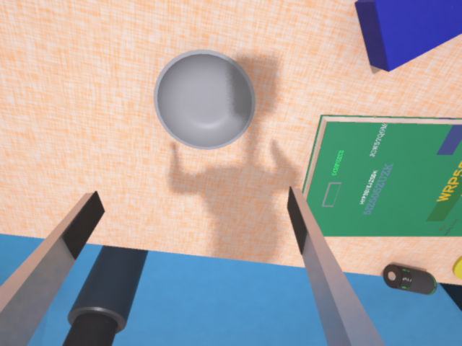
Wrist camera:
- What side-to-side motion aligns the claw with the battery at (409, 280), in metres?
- right: 0.265 m
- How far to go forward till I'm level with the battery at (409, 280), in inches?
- about 4.4 in
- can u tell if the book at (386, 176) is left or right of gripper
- right
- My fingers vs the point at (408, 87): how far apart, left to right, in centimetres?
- right: 18.0 cm
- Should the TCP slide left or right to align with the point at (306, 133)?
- right
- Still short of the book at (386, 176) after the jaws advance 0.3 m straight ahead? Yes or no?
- no
